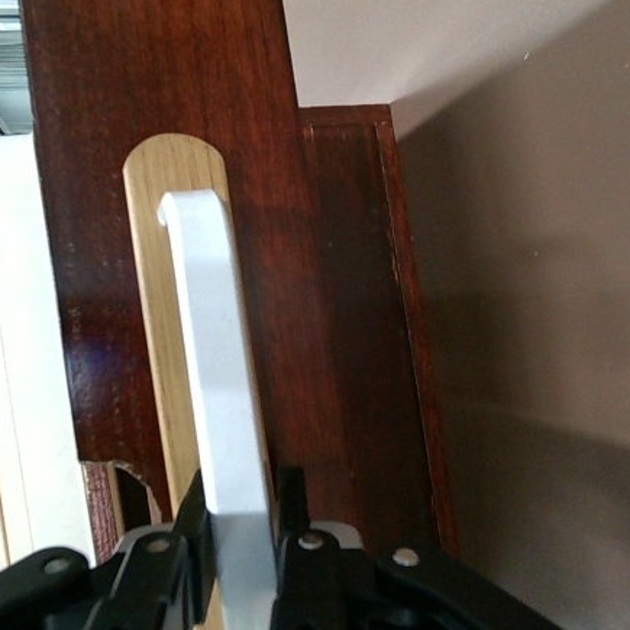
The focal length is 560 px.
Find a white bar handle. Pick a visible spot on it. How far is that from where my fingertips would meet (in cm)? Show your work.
Where the fingertips would meet: pixel (243, 470), depth ≈ 16.3 cm
White bar handle: pixel (216, 371), depth ≈ 13.0 cm
Ahead = object depth - fingertip depth = 13.0 - 16.3 = -3.3 cm
Right of the fingertips ≈ -0.4 cm
Down from the fingertips ≈ -3.4 cm
Straight-line distance = sqrt(ahead^2 + right^2 + down^2) = sqrt((-3.3)^2 + (-0.4)^2 + (-3.4)^2) = 4.8 cm
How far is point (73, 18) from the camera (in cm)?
15.4
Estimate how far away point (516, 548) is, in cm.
28.2
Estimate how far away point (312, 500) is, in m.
0.168
